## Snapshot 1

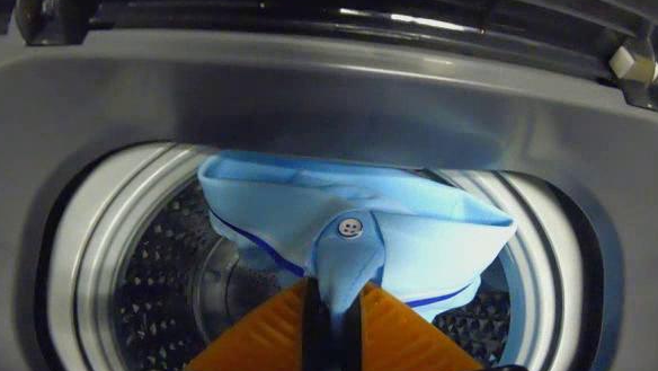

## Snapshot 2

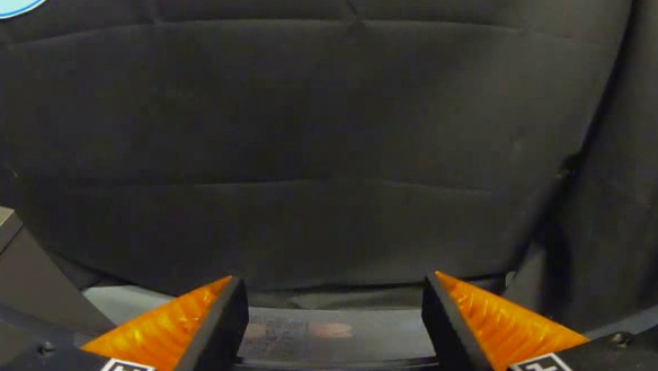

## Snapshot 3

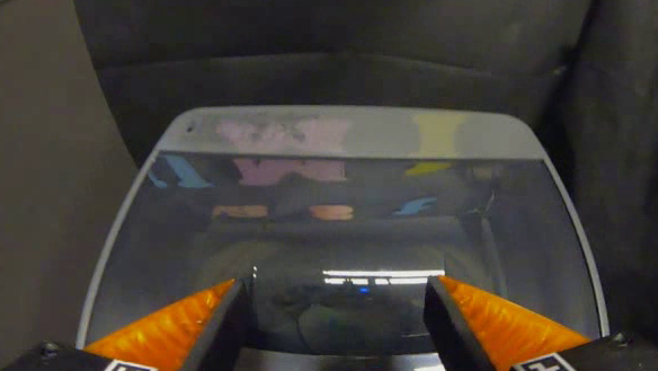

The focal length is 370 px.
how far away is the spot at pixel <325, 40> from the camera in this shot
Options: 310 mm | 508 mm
508 mm
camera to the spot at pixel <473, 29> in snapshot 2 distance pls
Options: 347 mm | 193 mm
347 mm
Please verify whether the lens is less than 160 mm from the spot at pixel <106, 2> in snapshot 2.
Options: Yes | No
No
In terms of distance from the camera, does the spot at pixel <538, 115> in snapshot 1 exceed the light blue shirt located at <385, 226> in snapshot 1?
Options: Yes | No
No
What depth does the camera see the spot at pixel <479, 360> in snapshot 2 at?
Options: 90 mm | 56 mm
90 mm
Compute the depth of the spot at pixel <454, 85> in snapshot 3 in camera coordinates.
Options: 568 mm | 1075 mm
568 mm
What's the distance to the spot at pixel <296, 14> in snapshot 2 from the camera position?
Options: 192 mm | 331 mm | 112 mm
331 mm
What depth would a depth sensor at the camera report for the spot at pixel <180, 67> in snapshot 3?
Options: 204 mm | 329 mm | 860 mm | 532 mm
532 mm
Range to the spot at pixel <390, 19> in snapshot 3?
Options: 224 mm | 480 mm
480 mm
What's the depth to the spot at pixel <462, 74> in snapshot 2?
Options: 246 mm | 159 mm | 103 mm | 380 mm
380 mm
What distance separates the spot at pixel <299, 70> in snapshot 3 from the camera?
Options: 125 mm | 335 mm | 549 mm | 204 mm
549 mm
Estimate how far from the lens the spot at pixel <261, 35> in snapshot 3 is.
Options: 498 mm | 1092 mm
498 mm
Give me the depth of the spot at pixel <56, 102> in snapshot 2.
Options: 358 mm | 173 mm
358 mm
